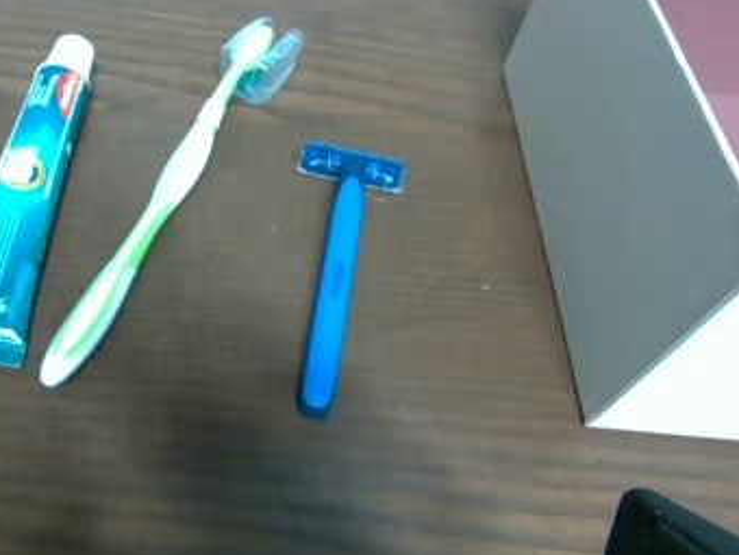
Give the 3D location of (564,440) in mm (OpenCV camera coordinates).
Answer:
(62, 53, 241)

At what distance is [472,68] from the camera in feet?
1.154

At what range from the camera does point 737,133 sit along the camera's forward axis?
361 mm

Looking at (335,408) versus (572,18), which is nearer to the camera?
(335,408)

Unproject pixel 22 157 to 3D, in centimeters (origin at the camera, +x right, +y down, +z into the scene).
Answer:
(-12.2, -4.2, 23.4)

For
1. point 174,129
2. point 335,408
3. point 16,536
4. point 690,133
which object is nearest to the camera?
point 16,536

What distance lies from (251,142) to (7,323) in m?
0.127

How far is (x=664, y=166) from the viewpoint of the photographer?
21.7 centimetres

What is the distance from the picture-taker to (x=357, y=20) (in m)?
0.356

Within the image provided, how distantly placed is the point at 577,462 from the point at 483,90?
0.596 ft

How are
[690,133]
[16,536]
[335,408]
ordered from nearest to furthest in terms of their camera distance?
[16,536], [690,133], [335,408]

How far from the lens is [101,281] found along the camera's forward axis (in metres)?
0.223

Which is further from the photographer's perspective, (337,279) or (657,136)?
(337,279)

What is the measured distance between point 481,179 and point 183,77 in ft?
0.448

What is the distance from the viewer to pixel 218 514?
0.199m

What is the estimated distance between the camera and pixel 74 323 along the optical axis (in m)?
0.211

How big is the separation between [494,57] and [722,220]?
197 millimetres

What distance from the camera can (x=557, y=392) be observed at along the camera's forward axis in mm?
251

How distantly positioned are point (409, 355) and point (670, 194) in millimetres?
92

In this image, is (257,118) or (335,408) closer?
(335,408)

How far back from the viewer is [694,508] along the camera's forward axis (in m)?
0.238

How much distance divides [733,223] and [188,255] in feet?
0.543

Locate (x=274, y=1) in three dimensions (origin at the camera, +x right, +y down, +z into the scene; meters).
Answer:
(-0.048, -0.139, 0.353)
